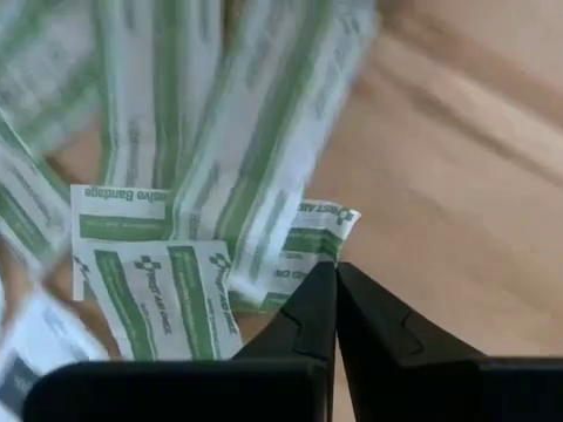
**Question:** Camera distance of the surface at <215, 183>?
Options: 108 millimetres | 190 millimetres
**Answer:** 108 millimetres

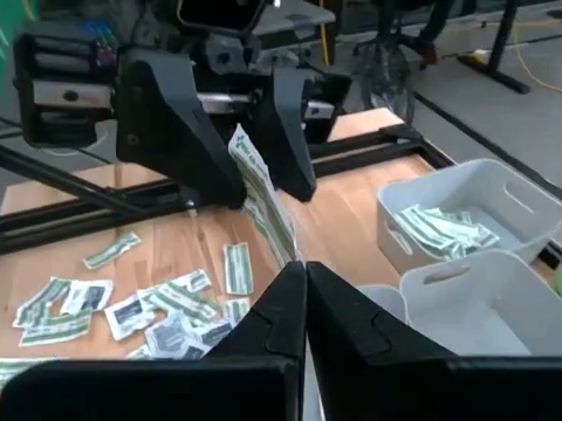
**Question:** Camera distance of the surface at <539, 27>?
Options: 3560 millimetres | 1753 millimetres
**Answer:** 3560 millimetres

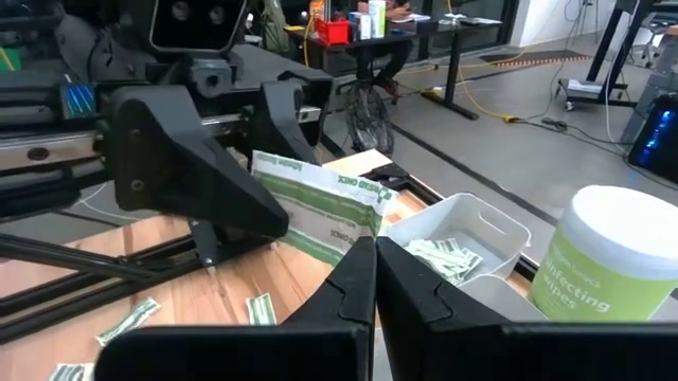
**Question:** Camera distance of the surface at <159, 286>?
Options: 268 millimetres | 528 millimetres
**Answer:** 528 millimetres

